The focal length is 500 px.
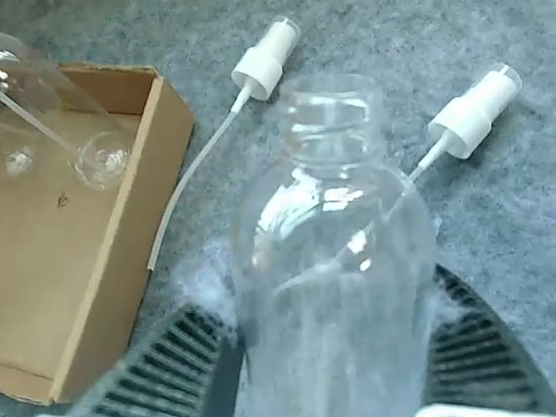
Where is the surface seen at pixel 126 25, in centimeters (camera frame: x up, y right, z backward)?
(11.4, -9.4, -31.7)

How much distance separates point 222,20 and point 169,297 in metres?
0.163

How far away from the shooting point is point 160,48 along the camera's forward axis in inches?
11.95

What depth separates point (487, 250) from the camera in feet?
0.710

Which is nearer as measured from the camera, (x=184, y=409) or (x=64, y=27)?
(x=184, y=409)

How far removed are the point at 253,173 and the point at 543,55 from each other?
15.0cm

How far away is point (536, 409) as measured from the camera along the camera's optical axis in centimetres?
8.1

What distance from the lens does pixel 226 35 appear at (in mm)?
293

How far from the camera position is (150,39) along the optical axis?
30.8 cm

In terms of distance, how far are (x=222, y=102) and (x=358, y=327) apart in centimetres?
19.5

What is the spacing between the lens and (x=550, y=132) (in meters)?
0.225

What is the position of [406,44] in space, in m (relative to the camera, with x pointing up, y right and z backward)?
(0.085, 0.066, -0.259)

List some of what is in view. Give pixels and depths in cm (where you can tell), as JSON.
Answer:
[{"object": "bottle", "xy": [335, 220]}, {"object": "box", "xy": [116, 276], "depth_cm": 22.6}]

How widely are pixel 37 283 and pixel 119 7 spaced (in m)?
0.178

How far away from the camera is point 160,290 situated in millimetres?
251

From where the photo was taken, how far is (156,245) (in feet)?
0.830

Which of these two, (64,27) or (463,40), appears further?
(64,27)
